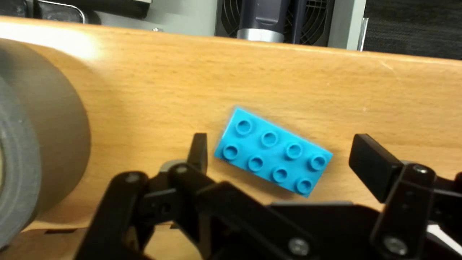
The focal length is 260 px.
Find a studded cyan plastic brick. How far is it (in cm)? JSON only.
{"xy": [272, 151], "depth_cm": 16.4}
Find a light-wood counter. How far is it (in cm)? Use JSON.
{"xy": [151, 108], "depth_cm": 16.4}
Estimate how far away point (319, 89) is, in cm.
16.8
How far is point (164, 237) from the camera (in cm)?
17.9
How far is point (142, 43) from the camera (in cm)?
15.6
